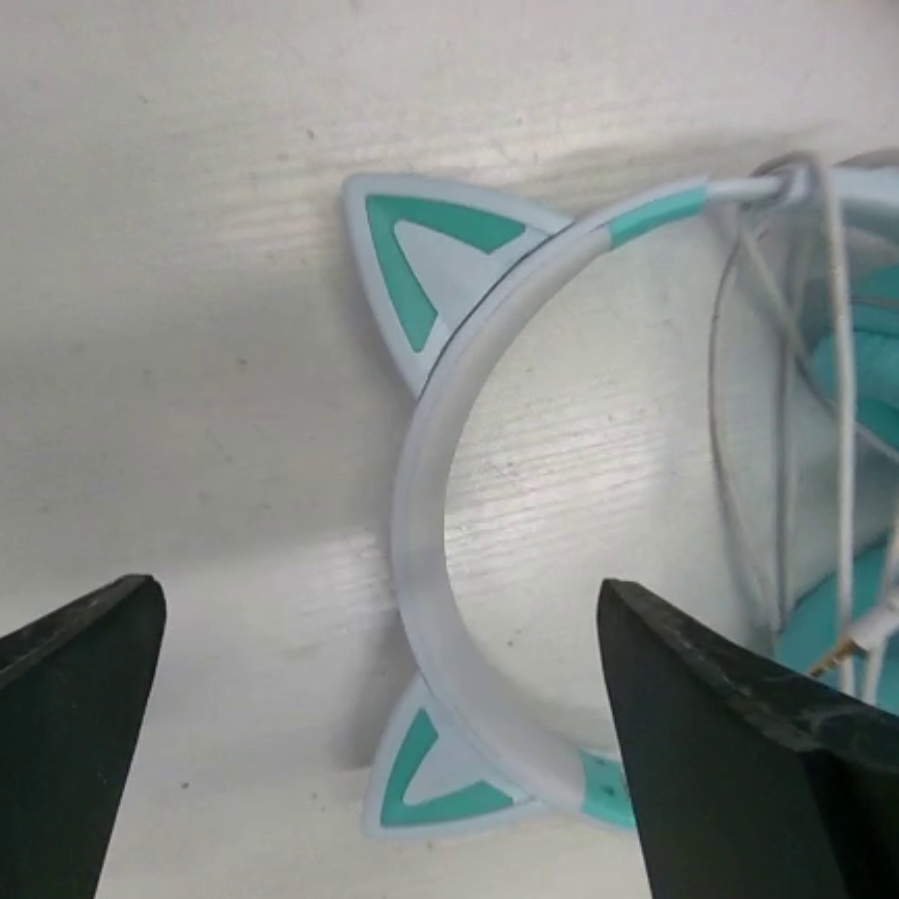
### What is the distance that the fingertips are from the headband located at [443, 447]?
0.07 metres.

